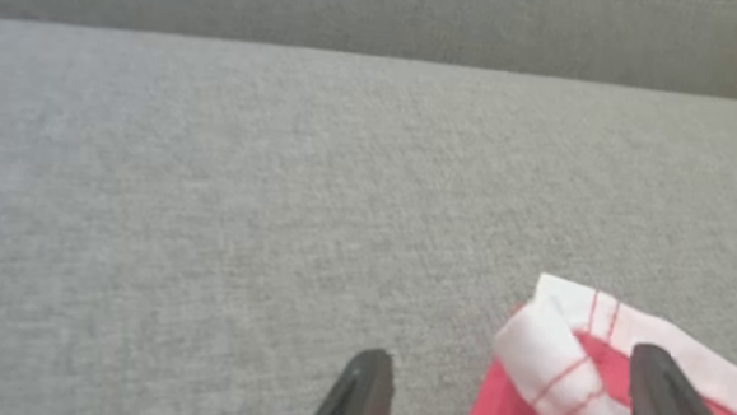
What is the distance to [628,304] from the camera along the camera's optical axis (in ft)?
0.454

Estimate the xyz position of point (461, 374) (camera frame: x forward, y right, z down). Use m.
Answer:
(0.119, 0.018, 0.033)

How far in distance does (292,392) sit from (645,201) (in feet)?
0.371

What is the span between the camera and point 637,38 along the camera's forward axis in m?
0.400

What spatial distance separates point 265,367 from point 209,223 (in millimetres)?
36

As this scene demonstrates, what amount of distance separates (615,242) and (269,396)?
0.309ft

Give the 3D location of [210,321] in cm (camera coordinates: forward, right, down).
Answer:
(12.1, -2.8, 2.1)

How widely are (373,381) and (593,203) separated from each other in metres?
0.096

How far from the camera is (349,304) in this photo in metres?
0.127

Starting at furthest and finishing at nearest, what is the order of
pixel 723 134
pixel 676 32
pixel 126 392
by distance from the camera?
pixel 676 32 → pixel 723 134 → pixel 126 392

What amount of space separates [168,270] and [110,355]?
0.066 ft

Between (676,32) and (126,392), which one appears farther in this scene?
(676,32)

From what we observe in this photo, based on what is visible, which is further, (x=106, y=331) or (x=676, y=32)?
(x=676, y=32)

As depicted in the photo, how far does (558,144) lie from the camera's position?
0.595 ft

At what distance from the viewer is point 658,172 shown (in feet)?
0.592

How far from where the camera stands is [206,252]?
132 millimetres

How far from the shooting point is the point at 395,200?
0.151 meters

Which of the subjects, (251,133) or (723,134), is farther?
(723,134)

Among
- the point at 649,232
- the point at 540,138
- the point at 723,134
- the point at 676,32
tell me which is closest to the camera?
the point at 649,232

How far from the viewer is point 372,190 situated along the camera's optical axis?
153mm

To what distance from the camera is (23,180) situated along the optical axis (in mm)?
140

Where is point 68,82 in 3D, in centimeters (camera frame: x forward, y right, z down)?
(16.4, -6.7, -2.7)

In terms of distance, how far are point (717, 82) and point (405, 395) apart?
439 mm
